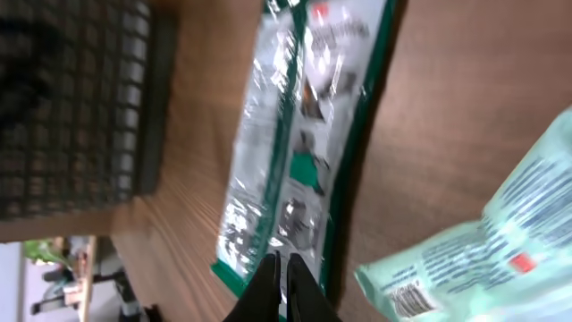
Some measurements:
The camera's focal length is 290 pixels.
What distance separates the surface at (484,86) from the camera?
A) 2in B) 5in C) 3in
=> B
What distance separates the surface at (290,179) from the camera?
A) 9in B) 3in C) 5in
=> A
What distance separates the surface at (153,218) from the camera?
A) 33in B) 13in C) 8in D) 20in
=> D
